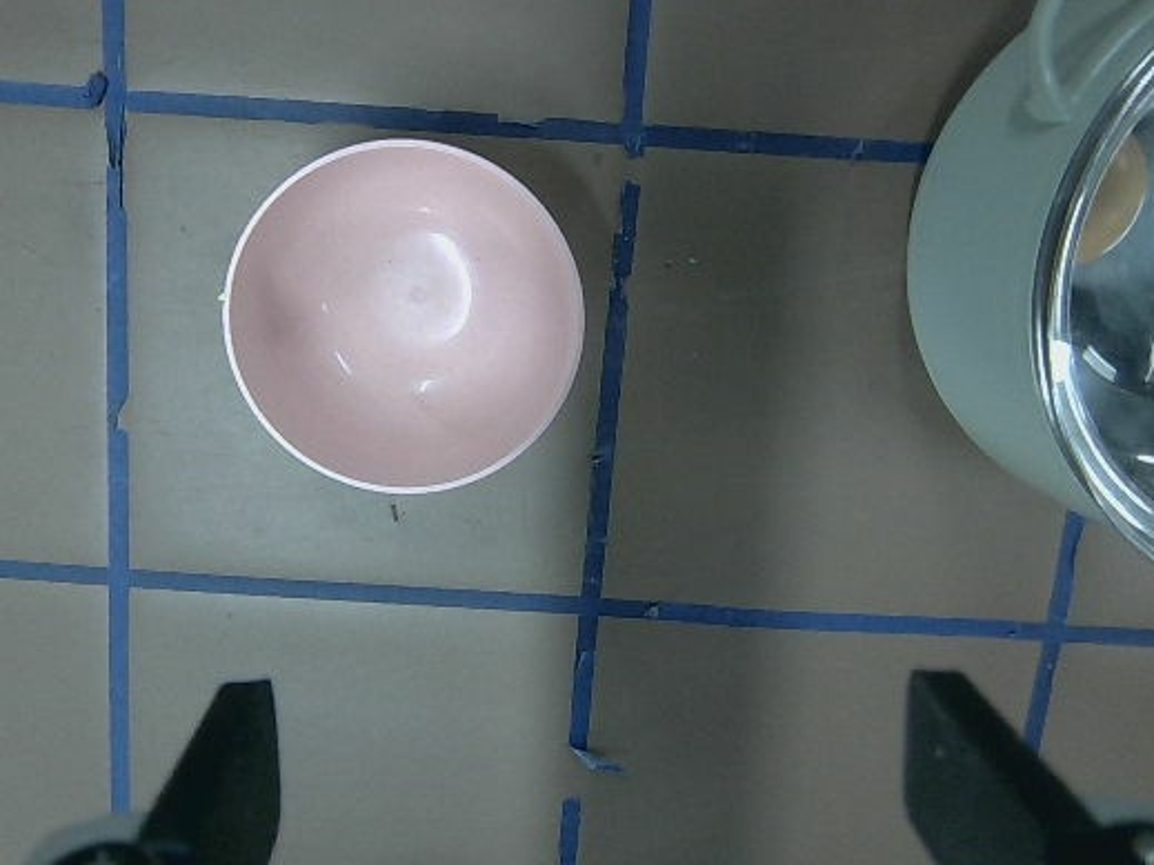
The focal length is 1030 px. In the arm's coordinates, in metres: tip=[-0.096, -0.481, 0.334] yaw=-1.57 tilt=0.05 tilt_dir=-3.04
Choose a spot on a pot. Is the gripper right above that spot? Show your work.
Pot: pixel (1059, 232)
Going straight down, the gripper lands at: (533, 357)
Error right in the picture ~ 0.179 m
Error up in the picture ~ 0.057 m
Picture right, in the arm's axes = (cos(yaw), sin(yaw)) = (cos(-1.57), sin(-1.57)) = (0.001, -1.000)
Picture up, in the arm's axes = (-sin(yaw), cos(yaw)) = (1.000, 0.001)
Move = error right * picture right + error up * picture up = 0.179 * (0.001, -1.000) + 0.057 * (1.000, 0.001) = (0.057, -0.179) m
New position = tip + move = (-0.096, -0.481) + (0.057, -0.179) = (-0.039, -0.660) m
Distance to move = sqrt(0.057**2 + (-0.179)**2) = 0.188 m
Lined up (within 0.02 m)? 0.188 >= 0.02, so no
